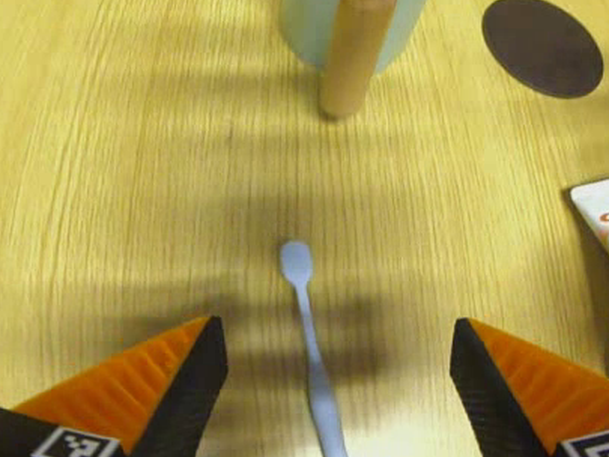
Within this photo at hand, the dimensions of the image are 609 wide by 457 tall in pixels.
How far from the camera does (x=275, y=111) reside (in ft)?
0.779

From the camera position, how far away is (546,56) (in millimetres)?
261

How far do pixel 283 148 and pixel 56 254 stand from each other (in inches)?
4.99

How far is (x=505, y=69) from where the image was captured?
256 millimetres

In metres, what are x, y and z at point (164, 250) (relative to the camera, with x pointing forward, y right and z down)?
(0.214, -0.063, 0.013)

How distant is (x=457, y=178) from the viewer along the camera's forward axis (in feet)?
0.767

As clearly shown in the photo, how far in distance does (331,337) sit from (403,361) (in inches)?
1.36

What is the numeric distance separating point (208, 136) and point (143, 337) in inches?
4.49

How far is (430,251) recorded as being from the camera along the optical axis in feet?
0.729

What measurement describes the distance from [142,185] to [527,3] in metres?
0.284

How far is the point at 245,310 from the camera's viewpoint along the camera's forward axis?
0.210m

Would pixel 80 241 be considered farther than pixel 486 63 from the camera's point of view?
No

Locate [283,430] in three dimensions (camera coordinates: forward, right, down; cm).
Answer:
(19.6, -1.0, 10.3)

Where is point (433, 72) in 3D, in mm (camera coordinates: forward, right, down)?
(251, 74, -98)

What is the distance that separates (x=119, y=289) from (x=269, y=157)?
4.00 inches

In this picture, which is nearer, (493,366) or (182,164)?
(493,366)

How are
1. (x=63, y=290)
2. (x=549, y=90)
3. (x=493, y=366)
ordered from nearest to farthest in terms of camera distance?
1. (x=493, y=366)
2. (x=63, y=290)
3. (x=549, y=90)

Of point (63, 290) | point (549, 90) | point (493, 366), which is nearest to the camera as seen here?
point (493, 366)

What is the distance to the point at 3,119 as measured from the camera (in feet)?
0.734

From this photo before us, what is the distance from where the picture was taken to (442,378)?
0.206 m

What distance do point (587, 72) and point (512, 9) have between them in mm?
72

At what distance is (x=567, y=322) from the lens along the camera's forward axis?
21.6 centimetres
